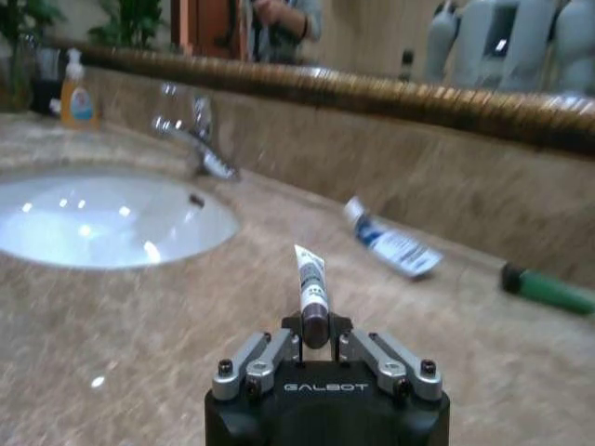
**Using depth, how far is the spot at pixel (112, 303) from the spot at pixel (90, 295) (mm)? A rough figure will do. Leave out the unit.**
22

**Is the spot at pixel (361, 112) or is the spot at pixel (90, 295) the farther one from the camera?**
spot at pixel (361, 112)

**whats closer to the camera the spot at pixel (112, 303) or the spot at pixel (461, 176)**
spot at pixel (112, 303)

**In this picture, how far from the camera is the spot at pixel (178, 285) (mm)? A rough figure will do. Leave out the unit.**
293

